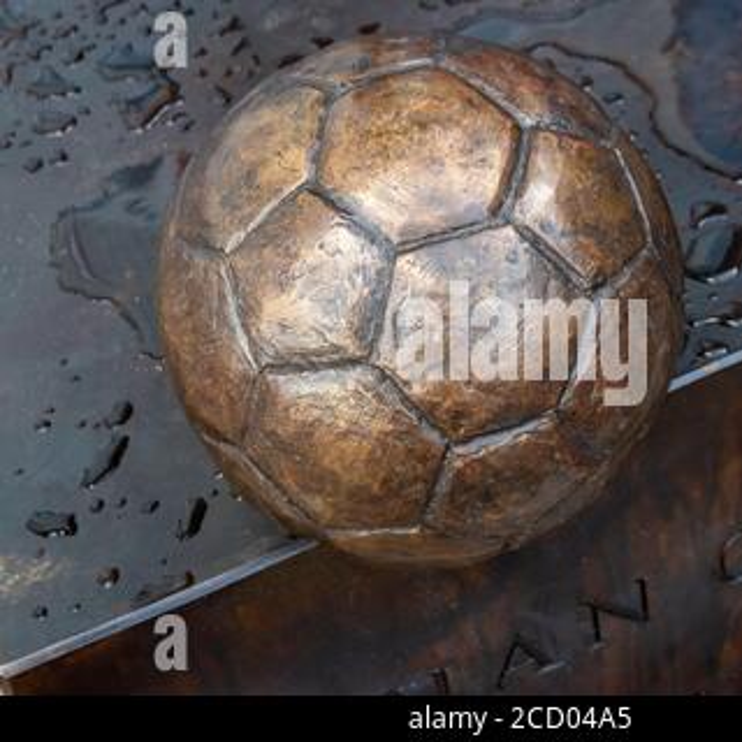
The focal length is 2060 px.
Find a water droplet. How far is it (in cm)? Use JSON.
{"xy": [717, 251], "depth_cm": 99.2}
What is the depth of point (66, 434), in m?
0.95
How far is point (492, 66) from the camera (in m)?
0.83
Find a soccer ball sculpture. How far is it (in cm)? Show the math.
Position in the image: (395, 237)
Endpoints: (376, 557), (446, 42)
Span in pixels = sqrt((446 - 376)^2 + (557 - 42)^2) = 520 px
Actual span: about 20.3 cm
Depth = focal length * actual span / span in pixels = 2060 * 20.3 / 520 = 80.4 cm
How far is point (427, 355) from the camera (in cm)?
78.5
